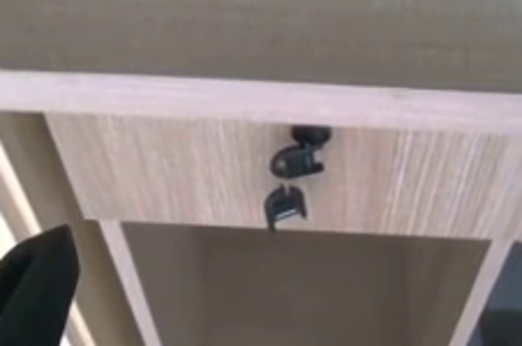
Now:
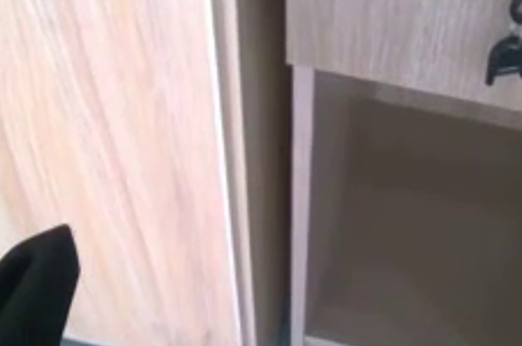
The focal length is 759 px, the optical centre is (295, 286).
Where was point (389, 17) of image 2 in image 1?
[170, 170]
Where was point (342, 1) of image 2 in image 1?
[121, 164]
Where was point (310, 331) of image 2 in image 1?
out of view
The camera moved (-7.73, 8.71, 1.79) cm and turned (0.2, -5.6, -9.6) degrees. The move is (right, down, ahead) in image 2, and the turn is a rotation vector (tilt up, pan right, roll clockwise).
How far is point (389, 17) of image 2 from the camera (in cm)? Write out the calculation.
In image 1: (170, 170)
Lens distortion: small
Corrected for the turn = (170, 170) rotated by (-0.2, 5.6, 9.6) degrees = (265, 161)
Disparity in y = 161 − 17 = 144 px
Pixels from centre = 161 − 286 = -125 px
Depth = (focal length × move down − pixels from centre × move ahead) ÷ disparity = (759 × 8.71 − (-125) × 1.79) ÷ 144 = (6610.89 − (-223.75)) ÷ 144 = 6834.64 ÷ 144 = 47.5 cm
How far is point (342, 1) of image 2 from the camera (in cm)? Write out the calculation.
In image 1: (121, 164)
Lens distortion: small
Corrected for the turn = (121, 164) rotated by (-0.2, 5.6, 9.6) degrees = (219, 148)
Disparity in y = 148 − 1 = 147 px
Pixels from centre = 148 − 286 = -138 px
Depth = (focal length × move down − pixels from centre × move ahead) ÷ disparity = (759 × 8.71 − (-138) × 1.79) ÷ 147 = (6610.89 − (-247.02)) ÷ 147 = 6857.91 ÷ 147 = 46.7 cm
